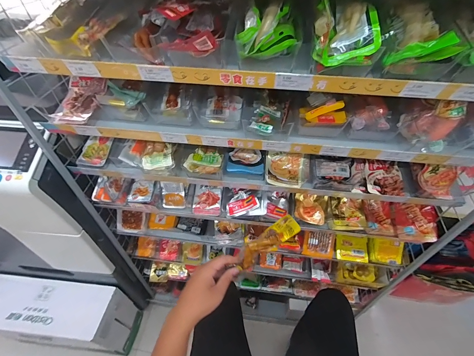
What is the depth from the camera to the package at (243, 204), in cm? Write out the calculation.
Edge pixels: (226, 205), (260, 205)
Real size parallel to the image plane ≈ 8.8 cm
Apparent size = 260 − 226 = 34 px
Focal length ≈ 240 px
Depth = focal length × real size ÷ apparent size = 240 × 8.8 ÷ 34 = 62.1 cm
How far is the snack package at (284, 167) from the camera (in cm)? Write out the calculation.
Edge pixels: (265, 166), (308, 166)
Real size parallel to the image plane ≈ 9.9 cm
Apparent size = 308 − 265 = 43 px
Depth = focal length × real size ÷ apparent size = 240 × 9.9 ÷ 43 = 55.3 cm
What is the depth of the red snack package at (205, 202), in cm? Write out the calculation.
Edge pixels: (207, 185), (207, 215)
Real size parallel to the image plane ≈ 8.6 cm
Apparent size = 215 − 185 = 30 px
Depth = focal length × real size ÷ apparent size = 240 × 8.6 ÷ 30 = 68.8 cm
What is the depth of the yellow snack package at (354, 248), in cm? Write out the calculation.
Edge pixels: (335, 248), (367, 248)
Real size parallel to the image plane ≈ 10.1 cm
Apparent size = 367 − 335 = 32 px
Depth = focal length × real size ÷ apparent size = 240 × 10.1 ÷ 32 = 75.8 cm
